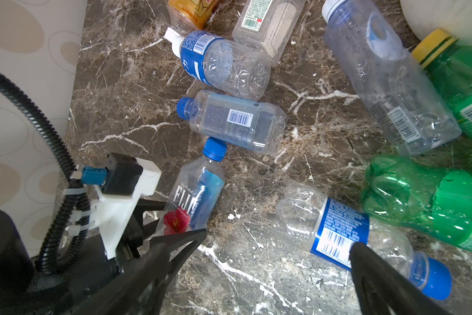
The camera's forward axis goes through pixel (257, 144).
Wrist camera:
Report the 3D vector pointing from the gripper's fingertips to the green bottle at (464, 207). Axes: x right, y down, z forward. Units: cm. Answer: 15.5, -0.7, 4.6
